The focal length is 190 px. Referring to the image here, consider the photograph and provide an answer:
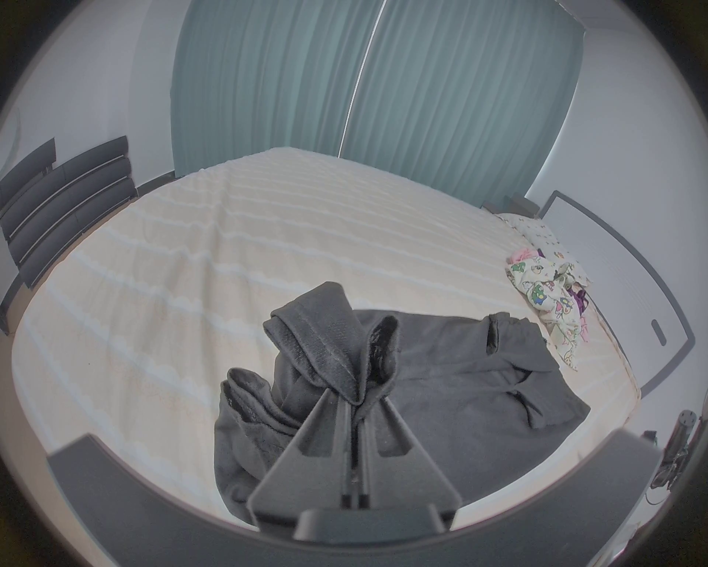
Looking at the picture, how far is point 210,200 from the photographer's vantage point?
0.339 m

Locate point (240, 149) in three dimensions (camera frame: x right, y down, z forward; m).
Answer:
(-0.933, -1.114, 1.250)

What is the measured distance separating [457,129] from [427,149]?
286 mm

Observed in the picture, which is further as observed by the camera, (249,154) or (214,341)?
(249,154)

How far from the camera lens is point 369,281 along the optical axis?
0.280m

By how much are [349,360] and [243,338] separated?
13.5 cm

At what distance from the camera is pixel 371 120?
110.2cm

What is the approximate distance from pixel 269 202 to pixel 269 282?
9.87 inches

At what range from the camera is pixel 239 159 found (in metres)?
0.618

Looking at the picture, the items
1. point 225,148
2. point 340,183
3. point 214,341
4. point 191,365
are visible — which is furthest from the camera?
point 225,148

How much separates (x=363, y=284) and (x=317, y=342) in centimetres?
18.7

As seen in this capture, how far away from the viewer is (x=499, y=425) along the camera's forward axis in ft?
0.494

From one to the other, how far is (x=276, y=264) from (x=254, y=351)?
0.128 m

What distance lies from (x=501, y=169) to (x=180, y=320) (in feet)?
6.753

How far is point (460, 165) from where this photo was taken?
1.256 metres

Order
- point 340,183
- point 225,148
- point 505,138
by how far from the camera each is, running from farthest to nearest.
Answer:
point 225,148 > point 505,138 > point 340,183

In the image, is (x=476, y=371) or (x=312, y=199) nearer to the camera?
(x=476, y=371)

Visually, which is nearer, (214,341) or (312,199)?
(214,341)

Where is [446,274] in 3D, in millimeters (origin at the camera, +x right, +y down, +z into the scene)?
(186, -19, 358)

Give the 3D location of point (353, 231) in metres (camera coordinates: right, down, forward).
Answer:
(0.001, -0.105, 0.376)

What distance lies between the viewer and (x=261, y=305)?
7.99 inches

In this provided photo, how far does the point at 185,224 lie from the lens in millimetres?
265

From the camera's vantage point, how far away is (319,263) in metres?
0.278
